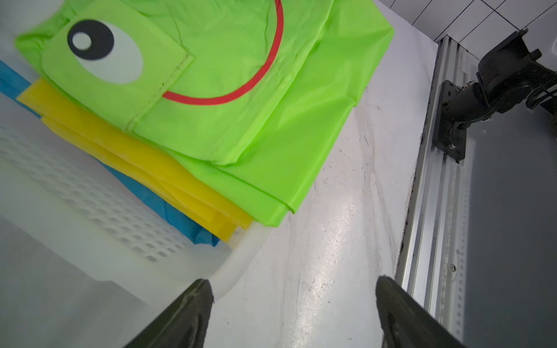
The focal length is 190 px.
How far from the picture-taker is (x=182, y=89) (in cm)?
15.0

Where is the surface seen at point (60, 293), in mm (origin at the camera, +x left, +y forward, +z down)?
(199, 172, 99)

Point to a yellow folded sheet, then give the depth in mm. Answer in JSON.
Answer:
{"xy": [150, 168], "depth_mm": 156}

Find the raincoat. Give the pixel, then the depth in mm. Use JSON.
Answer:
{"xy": [241, 90], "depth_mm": 161}

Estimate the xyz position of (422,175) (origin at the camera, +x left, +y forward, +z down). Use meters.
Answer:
(-0.243, 0.347, 0.003)

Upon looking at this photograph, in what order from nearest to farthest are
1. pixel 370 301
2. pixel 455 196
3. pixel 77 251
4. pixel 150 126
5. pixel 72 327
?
pixel 77 251 < pixel 150 126 < pixel 72 327 < pixel 370 301 < pixel 455 196

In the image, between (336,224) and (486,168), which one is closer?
(336,224)

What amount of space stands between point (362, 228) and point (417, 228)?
0.102 m

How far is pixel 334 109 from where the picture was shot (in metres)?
0.182

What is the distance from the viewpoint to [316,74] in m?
0.183

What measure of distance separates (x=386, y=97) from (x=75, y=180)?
47.8cm

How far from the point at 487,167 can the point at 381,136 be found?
266mm

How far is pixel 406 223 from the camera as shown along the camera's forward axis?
305mm

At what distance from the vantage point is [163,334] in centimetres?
6.2

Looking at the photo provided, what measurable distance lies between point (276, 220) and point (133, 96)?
13.4 centimetres

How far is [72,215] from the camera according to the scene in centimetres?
11.3

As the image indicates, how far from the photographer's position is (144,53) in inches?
5.76

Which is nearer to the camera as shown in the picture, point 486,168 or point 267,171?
point 267,171

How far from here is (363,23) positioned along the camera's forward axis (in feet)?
0.627
